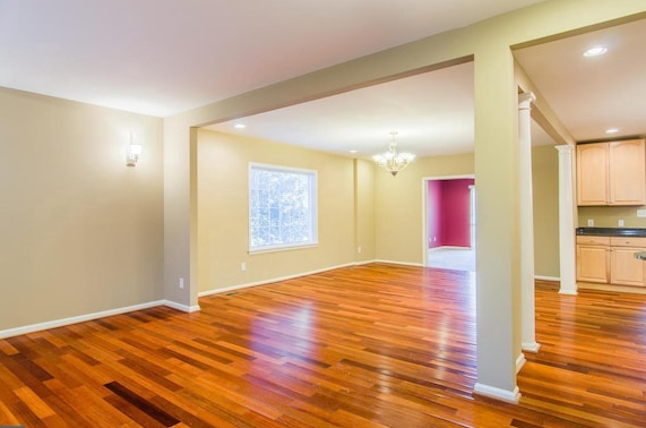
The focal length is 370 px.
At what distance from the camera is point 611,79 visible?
3.58 m

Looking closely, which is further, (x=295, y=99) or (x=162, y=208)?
(x=162, y=208)

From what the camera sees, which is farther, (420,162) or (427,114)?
(420,162)

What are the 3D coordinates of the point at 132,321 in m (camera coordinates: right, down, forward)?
(-2.27, 1.28, 4.34)

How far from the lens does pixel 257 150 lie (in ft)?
21.4

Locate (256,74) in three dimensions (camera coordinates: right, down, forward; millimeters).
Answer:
(-638, -1324, 3481)

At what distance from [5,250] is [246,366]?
2.84 meters

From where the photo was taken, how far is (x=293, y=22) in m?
2.54

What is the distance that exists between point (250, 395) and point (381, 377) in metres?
1.01

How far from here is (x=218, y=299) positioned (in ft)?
17.8

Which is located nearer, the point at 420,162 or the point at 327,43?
the point at 327,43

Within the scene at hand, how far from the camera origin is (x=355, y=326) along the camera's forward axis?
4186mm

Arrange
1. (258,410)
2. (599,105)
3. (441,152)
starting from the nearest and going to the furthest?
(258,410) < (599,105) < (441,152)

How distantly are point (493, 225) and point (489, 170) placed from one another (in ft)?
1.24

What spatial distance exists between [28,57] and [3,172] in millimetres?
1380

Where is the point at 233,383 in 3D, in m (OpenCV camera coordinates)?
(-0.68, 1.28, 2.78)

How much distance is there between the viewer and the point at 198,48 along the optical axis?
2.91 meters

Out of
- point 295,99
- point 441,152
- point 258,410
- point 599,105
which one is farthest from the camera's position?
point 441,152

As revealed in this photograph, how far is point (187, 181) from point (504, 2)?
12.8ft

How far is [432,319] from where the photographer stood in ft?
14.6

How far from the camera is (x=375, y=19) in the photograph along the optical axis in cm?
253

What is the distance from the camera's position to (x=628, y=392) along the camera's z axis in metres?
2.70

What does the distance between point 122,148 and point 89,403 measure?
3.18m
